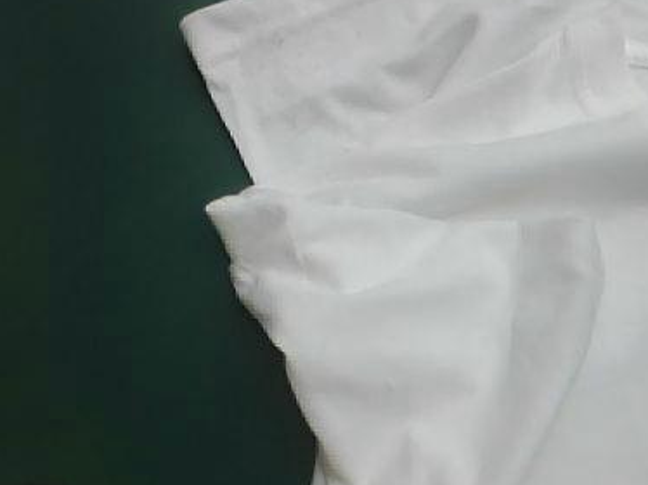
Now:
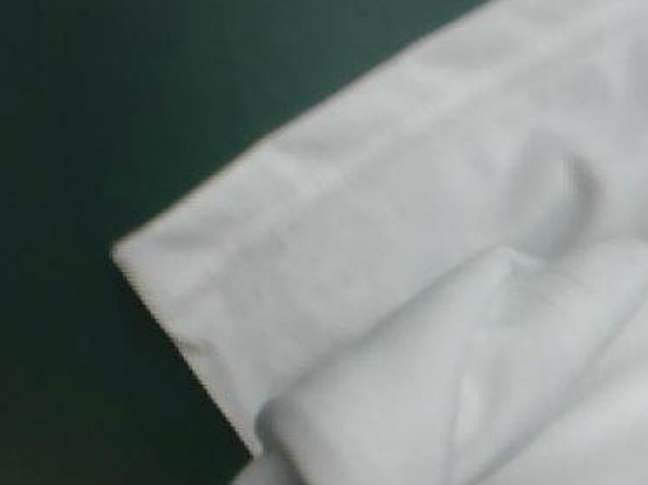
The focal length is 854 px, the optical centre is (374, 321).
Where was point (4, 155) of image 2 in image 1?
[133, 5]
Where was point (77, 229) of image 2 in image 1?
[172, 50]
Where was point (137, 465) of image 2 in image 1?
[195, 194]
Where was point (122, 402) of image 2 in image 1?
[189, 155]
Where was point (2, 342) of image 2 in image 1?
[118, 114]
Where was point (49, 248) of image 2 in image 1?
[154, 60]
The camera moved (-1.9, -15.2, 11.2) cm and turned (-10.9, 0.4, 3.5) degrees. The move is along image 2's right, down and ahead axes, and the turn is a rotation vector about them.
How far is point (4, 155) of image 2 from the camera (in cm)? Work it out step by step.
Match in image 1: (133, 5)
Lens distortion: small
Corrected for the turn = (133, 5) rotated by (10.9, -0.4, -3.5) degrees = (77, -179)
Shift in y = -179 - 155 = -334 px
Pixels from centre = -179 - 321 = -500 px
Depth = (focal length · move down - pixels from centre · move ahead) / shift = (854 · (-15.2) - (-500) · 11.2) / (-334) = (-12980.8 - (-5600)) / (-334) = -7380.8 / (-334) = 22.1 cm
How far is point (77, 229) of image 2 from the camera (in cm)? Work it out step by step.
Match in image 1: (172, 50)
Lens distortion: small
Corrected for the turn = (172, 50) rotated by (10.9, -0.4, -3.5) degrees = (126, -129)
Shift in y = -129 - 229 = -358 px
Pixels from centre = -129 - 321 = -450 px
Depth = (focal length · move down - pixels from centre · move ahead) / shift = (854 · (-15.2) - (-450) · 11.2) / (-358) = (-12980.8 - (-5040)) / (-358) = -7940.8 / (-358) = 22.2 cm
